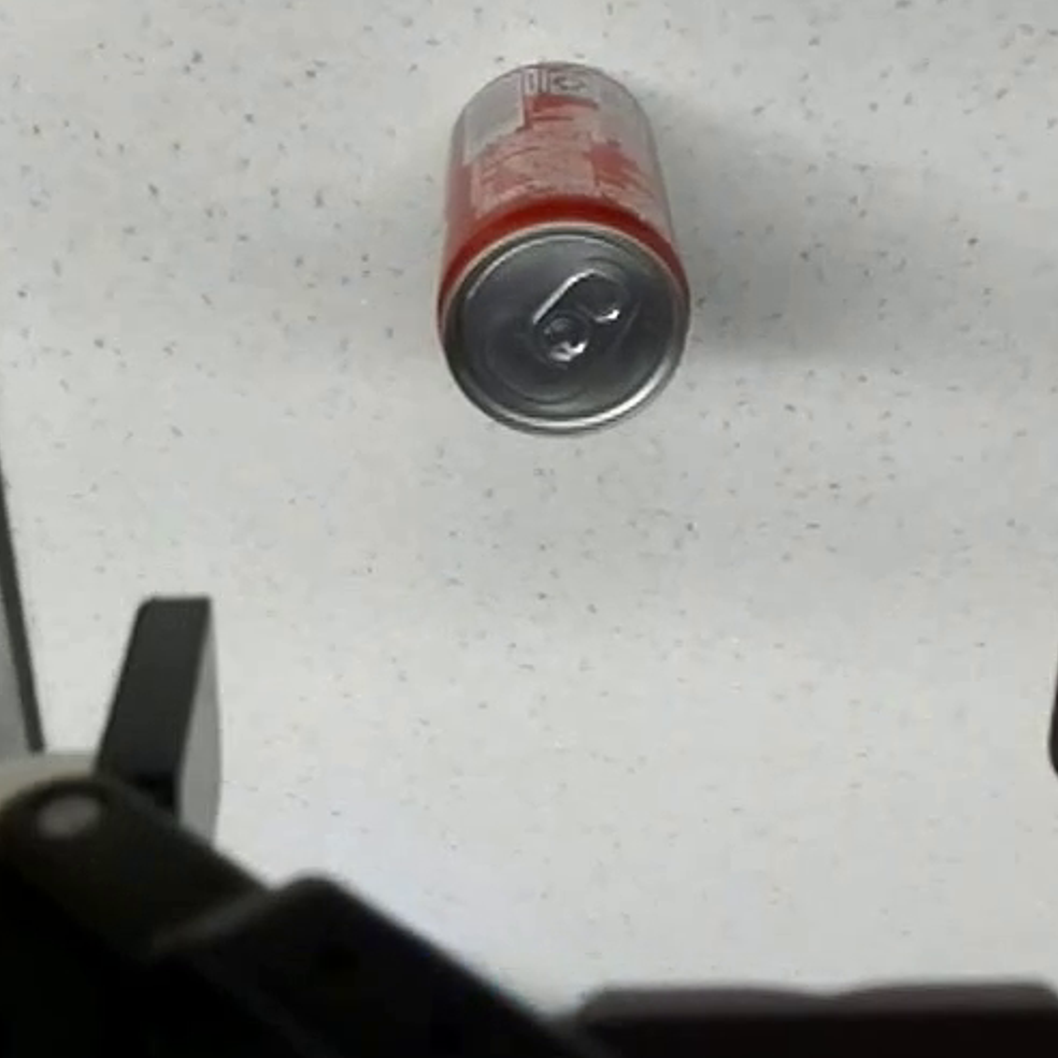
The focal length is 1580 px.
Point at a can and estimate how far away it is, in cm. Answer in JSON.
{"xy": [560, 259], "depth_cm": 35.2}
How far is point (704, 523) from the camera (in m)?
0.504
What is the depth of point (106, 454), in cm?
50.9
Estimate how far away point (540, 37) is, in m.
0.425
